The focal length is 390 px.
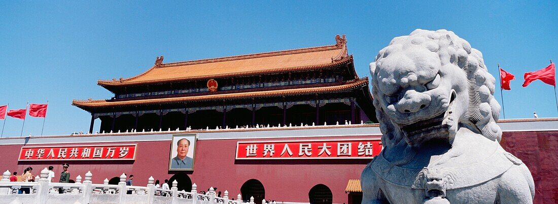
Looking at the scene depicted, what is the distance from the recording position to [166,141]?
1848 centimetres

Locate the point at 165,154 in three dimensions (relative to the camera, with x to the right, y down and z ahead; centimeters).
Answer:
(-536, 247, 1831)

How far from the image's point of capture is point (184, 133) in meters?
18.1

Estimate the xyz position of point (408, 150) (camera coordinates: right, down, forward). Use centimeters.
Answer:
(99, 37, 297)

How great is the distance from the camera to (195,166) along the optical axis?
1761 centimetres

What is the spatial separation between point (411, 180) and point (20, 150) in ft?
78.1

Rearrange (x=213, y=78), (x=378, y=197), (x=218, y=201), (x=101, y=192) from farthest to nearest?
(x=213, y=78) > (x=218, y=201) > (x=101, y=192) > (x=378, y=197)

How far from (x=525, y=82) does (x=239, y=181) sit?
11.6m

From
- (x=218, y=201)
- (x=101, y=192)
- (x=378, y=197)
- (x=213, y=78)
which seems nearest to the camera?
(x=378, y=197)

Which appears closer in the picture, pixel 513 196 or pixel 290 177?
pixel 513 196

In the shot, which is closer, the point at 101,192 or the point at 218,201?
the point at 101,192

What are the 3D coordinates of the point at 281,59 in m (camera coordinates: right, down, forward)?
(0.17, -2.66, 24.39)

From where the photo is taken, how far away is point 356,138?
1516 centimetres

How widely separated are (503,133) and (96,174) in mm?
17711

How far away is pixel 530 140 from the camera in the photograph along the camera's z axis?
12477mm

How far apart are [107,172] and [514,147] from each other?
1731 cm

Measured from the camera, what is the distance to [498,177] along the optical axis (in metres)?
2.63

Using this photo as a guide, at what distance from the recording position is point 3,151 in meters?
21.6

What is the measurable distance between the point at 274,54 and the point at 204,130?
921cm

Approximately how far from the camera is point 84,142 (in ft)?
65.7

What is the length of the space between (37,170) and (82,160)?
283 cm

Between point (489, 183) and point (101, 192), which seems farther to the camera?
point (101, 192)

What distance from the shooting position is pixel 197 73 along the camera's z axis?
82.6 feet
